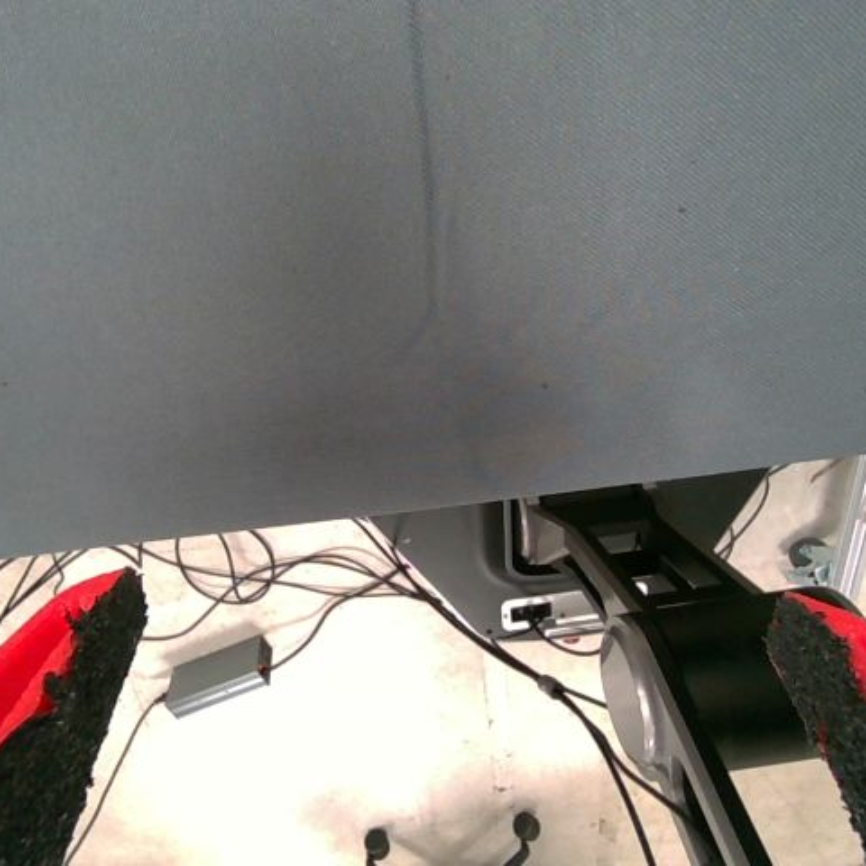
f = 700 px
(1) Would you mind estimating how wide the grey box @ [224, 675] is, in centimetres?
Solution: The real width of the grey box @ [224, 675] is roughly 9.4 cm.
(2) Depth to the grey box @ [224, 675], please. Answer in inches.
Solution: The distance from the camera to the grey box @ [224, 675] is 54.4 in.
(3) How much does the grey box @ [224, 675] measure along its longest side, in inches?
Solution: In the real world, the longest dimension of the grey box @ [224, 675] is about 9.1 in.
